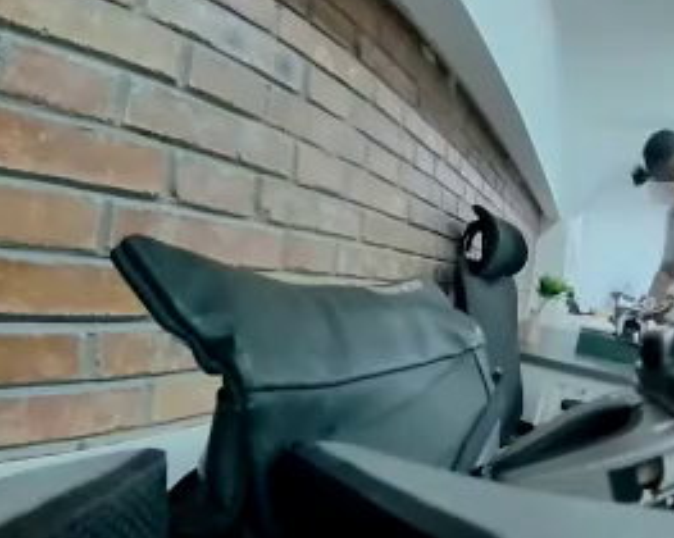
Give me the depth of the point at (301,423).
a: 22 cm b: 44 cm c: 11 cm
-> c
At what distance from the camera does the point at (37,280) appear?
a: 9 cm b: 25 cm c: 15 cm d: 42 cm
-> b
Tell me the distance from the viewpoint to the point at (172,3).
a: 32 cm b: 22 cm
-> a
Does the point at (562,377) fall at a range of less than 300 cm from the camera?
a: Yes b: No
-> a
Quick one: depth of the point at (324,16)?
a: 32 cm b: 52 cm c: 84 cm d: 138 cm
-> b
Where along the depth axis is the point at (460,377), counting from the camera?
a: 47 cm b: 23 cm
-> b
